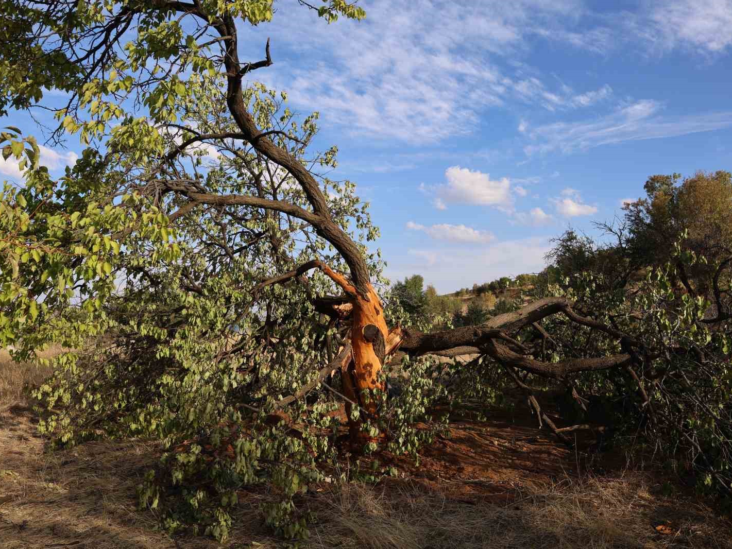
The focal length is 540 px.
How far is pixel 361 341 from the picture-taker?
6.47 m

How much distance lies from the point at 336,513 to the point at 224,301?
2469 millimetres

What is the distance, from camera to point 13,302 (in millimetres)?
4255

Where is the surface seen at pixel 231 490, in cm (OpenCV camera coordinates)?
(-125, 200, 503)

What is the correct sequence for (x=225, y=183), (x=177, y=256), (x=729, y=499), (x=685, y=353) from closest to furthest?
1. (x=177, y=256)
2. (x=729, y=499)
3. (x=685, y=353)
4. (x=225, y=183)

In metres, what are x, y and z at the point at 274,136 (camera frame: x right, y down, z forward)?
(-1.26, -1.92, 7.51)

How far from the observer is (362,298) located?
21.6ft

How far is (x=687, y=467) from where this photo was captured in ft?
18.3

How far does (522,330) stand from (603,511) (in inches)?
158

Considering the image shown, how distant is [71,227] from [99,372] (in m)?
3.58

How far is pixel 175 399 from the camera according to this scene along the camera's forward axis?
4985 millimetres

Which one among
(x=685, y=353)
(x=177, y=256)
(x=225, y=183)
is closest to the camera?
(x=177, y=256)

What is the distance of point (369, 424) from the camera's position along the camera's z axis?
5.66 meters

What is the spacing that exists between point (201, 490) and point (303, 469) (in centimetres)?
97

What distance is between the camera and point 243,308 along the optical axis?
6176 mm

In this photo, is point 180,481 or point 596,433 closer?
point 180,481

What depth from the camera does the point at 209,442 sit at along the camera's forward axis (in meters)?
5.39

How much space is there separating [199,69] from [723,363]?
19.2ft

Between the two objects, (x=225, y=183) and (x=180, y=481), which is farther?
(x=225, y=183)

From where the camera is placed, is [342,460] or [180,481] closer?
[180,481]

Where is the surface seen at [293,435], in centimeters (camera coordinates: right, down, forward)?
(-96, 212, 714)

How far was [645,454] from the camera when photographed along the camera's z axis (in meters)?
6.40

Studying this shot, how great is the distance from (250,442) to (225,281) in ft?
5.89
